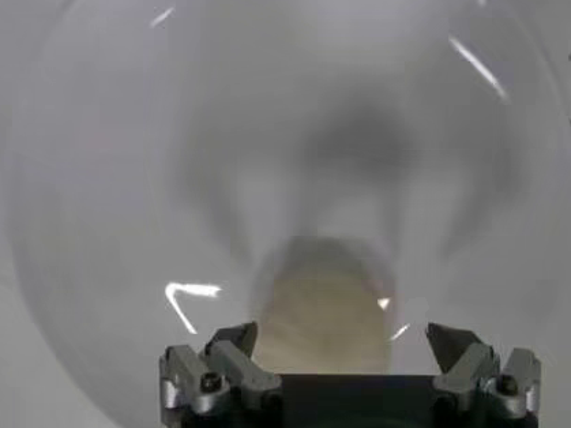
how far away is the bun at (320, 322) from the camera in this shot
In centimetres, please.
Roughly 27.1 cm.
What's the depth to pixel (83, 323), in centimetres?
Roughly 26.9 cm.
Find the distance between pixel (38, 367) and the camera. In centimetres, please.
Roughly 27.6 cm.
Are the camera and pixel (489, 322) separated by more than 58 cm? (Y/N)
N.
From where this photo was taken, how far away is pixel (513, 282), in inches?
Roughly 10.7 in.
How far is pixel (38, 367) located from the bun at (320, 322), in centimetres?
Roughly 17.0 cm.
